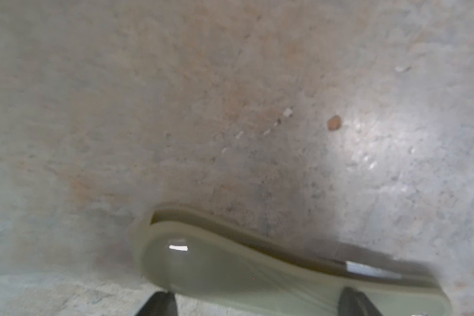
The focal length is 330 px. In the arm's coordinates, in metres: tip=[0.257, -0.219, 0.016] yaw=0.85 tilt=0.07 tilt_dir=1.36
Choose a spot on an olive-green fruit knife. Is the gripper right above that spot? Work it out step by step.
Olive-green fruit knife: pixel (260, 272)
Spot straight below the gripper: (261, 302)
Error right in the image ≈ -0.001 m
Error up in the image ≈ 0.011 m
Image right, in the arm's axes = (cos(yaw), sin(yaw)) = (cos(0.85), sin(0.85)) = (0.660, 0.751)
Image up, in the arm's axes = (-sin(yaw), cos(yaw)) = (-0.751, 0.660)
Move = error right × image right + error up × image up = -0.001 × (0.660, 0.751) + 0.011 × (-0.751, 0.660) = (-0.009, 0.007) m
New position = tip + move = (0.257, -0.219) + (-0.009, 0.007) = (0.248, -0.212) m
Length of the move = √((-0.009)² + 0.007²) = 0.011 m
Lined up (within 0.02 m)? 0.011 < 0.02, so yes
